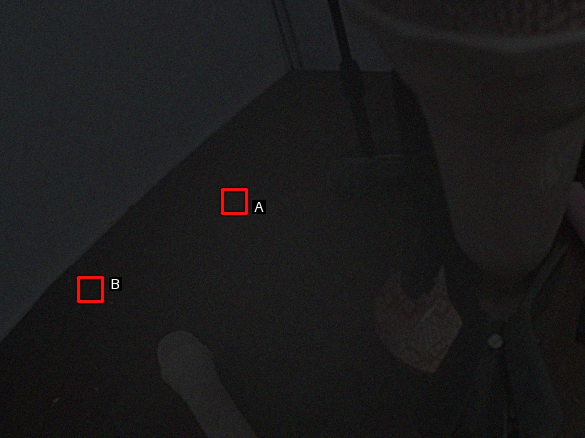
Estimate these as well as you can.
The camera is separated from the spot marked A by 24.3 inches.
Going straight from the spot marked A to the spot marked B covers 8.8 inches.
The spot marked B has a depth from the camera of 22.1 inches.
